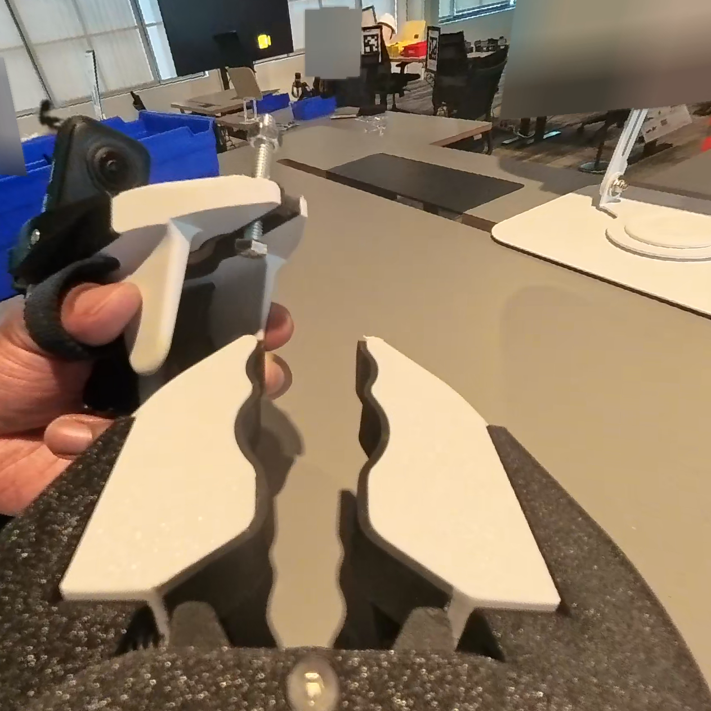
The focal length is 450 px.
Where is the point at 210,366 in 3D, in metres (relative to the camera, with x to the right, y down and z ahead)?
(-0.035, 0.003, 0.104)

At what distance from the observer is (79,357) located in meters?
0.144

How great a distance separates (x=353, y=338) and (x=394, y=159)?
429 millimetres

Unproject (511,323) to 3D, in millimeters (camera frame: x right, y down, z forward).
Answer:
(100, -21, 312)

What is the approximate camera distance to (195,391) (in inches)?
3.76

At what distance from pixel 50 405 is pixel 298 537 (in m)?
0.116

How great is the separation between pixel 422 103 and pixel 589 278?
521.2 cm

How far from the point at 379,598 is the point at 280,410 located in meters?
0.194

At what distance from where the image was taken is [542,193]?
0.488 metres

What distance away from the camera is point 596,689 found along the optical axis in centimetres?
5.4

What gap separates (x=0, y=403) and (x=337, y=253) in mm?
309

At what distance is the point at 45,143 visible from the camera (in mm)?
540

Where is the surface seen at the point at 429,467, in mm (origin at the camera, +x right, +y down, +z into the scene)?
(13, 20, 82)

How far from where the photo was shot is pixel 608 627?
0.061m

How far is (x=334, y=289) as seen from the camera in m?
0.369

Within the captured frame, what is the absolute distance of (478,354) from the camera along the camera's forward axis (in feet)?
0.948

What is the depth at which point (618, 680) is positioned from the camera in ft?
0.181
